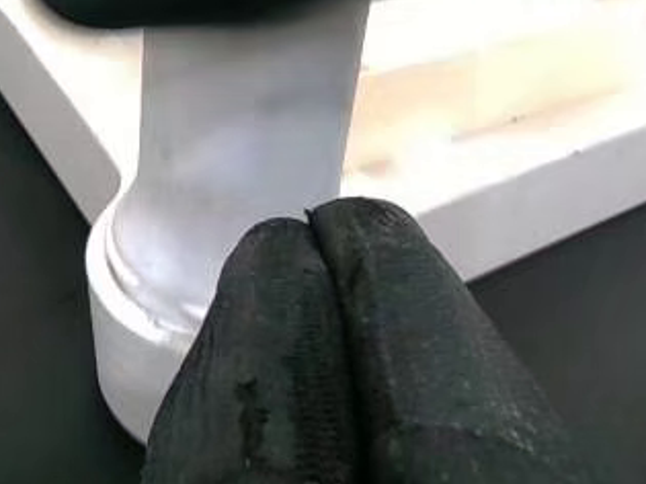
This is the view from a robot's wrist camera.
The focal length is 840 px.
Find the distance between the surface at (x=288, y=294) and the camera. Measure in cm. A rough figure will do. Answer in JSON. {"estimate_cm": 7}
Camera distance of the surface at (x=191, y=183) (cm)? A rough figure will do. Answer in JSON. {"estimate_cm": 13}
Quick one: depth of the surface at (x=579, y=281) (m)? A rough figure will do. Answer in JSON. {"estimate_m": 0.24}
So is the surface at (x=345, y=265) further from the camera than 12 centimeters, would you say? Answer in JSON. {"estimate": false}
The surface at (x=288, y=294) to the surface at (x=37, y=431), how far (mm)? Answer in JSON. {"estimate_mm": 125}
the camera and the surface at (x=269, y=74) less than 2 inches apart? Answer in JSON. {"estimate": false}
